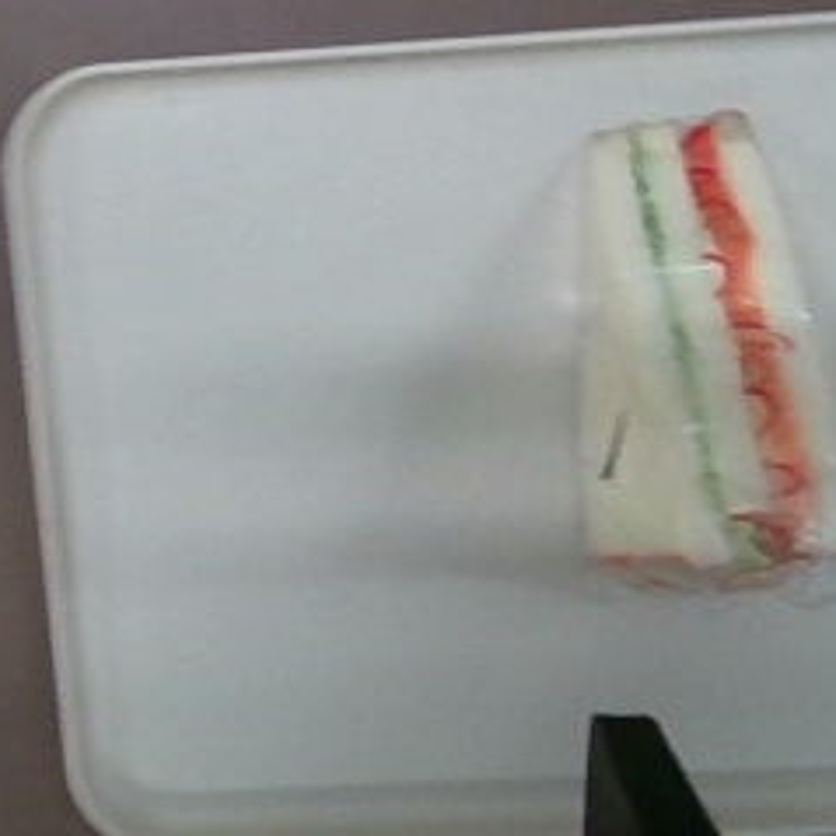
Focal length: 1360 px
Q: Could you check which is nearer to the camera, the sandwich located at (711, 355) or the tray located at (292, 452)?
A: The closer one is the sandwich.
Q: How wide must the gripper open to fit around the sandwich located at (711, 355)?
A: About 6.9cm.
